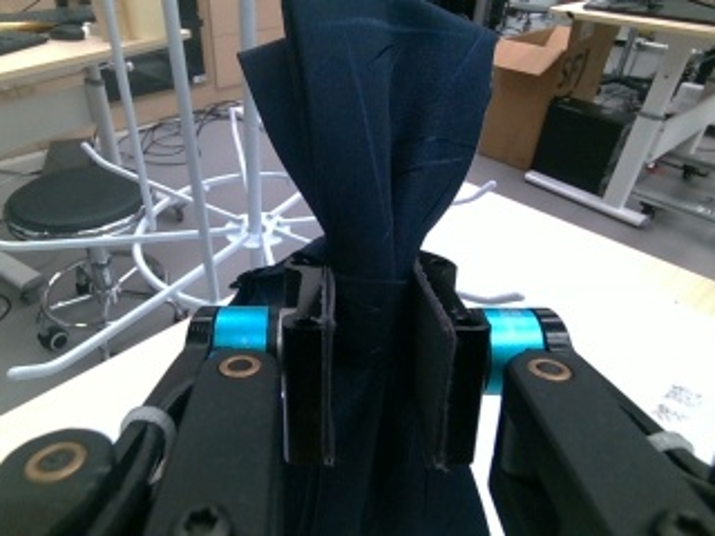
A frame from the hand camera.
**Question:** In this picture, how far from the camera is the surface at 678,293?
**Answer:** ~56 cm

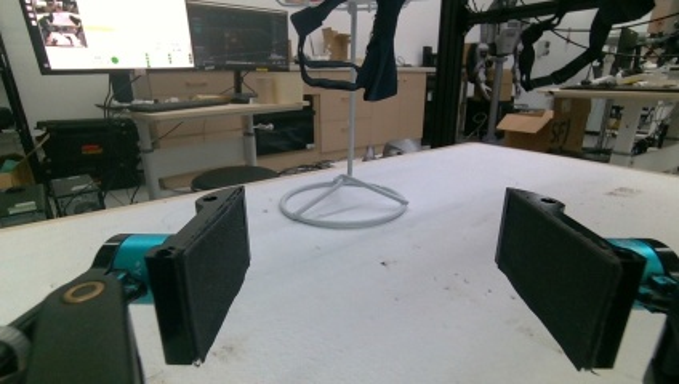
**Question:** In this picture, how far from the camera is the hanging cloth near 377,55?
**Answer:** ~29 cm

